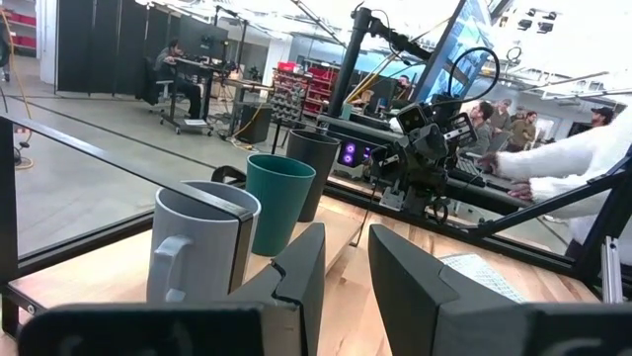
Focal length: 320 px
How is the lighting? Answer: The room is brightly lit, with the ceiling area looking washed out.
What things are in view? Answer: A white mug, a green cup, a dark cup, a robot arm, black gripper fingers, desks and several people are in view.
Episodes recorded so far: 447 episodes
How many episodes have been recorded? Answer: 447 episodes
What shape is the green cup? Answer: It is round and tapered, wider at the rim than at the base.
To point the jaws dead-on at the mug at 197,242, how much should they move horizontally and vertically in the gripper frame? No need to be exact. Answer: left by 103 millimetres, down by 71 millimetres
